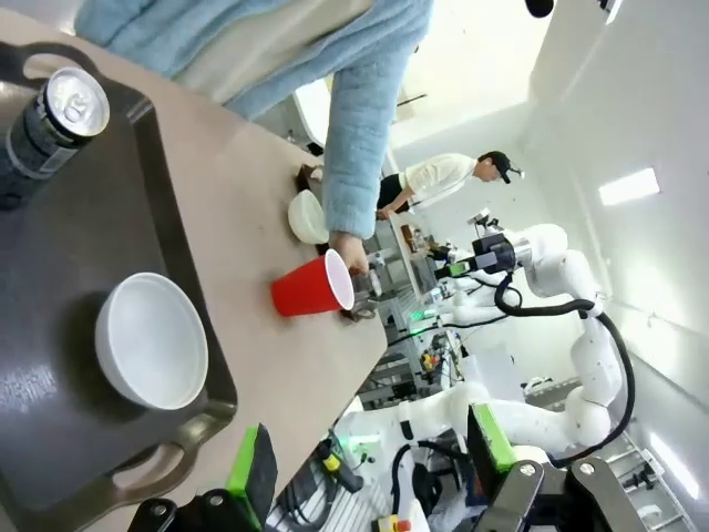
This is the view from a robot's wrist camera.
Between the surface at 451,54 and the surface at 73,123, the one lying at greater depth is the surface at 451,54.
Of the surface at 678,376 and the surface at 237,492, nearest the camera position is the surface at 237,492.
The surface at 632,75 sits 1.98 m from the camera.
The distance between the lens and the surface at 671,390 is 2.48 m.
